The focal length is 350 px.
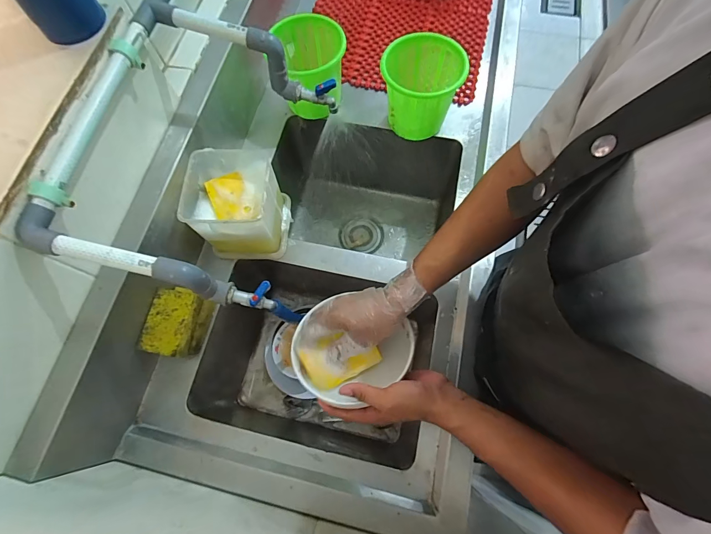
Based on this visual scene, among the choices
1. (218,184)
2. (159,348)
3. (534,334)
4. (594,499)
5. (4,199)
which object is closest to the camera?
(534,334)

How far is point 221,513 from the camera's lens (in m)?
0.481

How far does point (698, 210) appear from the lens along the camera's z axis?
7.20 inches

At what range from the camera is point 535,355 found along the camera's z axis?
0.307m

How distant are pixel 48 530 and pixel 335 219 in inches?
32.57

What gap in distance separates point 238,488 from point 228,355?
1.115ft

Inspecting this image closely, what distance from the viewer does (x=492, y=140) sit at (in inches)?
30.14

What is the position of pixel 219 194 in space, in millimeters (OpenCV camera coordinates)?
(-243, -129, 624)

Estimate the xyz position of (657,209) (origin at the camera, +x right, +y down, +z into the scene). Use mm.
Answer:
(173, -33, 201)

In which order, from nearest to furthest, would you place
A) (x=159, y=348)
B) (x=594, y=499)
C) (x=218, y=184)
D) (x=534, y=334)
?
1. (x=534, y=334)
2. (x=594, y=499)
3. (x=159, y=348)
4. (x=218, y=184)

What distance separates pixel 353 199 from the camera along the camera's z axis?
1042mm

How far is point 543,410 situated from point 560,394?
47mm

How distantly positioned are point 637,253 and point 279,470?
56.9 cm

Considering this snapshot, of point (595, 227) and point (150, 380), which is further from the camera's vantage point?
point (150, 380)

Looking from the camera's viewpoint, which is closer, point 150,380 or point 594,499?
point 594,499

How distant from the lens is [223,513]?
1.578 feet

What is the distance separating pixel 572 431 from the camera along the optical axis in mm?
278

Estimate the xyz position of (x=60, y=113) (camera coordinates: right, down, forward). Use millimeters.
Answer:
(-353, -183, 420)

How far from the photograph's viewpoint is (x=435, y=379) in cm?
45.2

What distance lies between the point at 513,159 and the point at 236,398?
2.540ft

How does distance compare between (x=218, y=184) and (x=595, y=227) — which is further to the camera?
(x=218, y=184)

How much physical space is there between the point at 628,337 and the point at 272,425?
73.9 cm

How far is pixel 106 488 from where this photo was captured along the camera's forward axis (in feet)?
1.515
